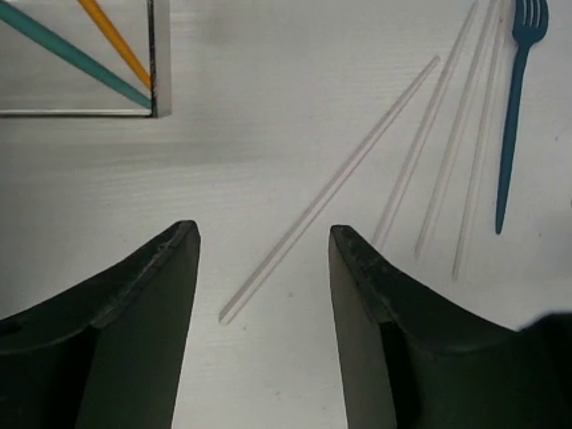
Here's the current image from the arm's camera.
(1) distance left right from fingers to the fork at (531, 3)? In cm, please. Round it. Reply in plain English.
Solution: Roughly 17 cm right.
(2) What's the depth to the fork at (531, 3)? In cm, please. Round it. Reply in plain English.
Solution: 34 cm, roughly.
